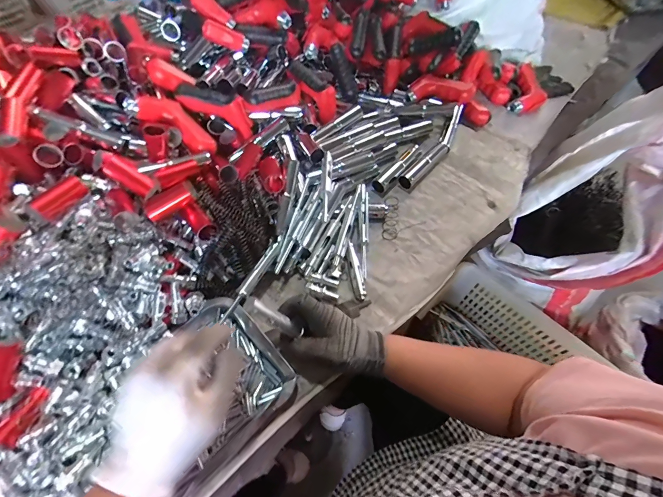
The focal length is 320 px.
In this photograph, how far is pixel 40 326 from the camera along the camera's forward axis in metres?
0.377

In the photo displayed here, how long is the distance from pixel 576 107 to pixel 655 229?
314 millimetres

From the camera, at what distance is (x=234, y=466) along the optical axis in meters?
0.366

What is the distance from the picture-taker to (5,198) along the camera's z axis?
415mm

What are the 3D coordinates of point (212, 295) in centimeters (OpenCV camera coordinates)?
(-17.2, 6.8, 46.4)

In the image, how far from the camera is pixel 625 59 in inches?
33.92

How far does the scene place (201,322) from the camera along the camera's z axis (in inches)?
17.56

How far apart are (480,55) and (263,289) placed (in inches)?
27.52

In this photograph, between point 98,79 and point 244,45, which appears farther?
point 244,45

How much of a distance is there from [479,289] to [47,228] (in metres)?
0.912

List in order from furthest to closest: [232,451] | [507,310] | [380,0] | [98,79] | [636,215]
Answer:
[507,310]
[380,0]
[636,215]
[98,79]
[232,451]

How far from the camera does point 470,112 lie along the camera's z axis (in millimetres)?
673

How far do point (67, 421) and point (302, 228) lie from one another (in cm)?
35.4

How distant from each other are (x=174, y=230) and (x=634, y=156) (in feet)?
2.688

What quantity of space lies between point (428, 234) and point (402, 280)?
9.7 centimetres

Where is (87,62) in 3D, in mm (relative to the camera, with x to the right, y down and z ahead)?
(-402, -308, 528)

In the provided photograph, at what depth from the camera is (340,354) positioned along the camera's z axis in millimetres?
359

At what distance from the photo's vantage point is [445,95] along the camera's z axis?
0.682 meters

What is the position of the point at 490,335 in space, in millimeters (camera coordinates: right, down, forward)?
(482, 262, 968)

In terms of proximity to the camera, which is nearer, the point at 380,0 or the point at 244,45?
the point at 244,45

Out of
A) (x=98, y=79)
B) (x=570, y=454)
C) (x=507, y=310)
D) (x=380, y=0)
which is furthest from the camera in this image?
(x=507, y=310)

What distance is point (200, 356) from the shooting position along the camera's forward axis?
0.880ft

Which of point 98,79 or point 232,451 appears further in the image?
point 98,79
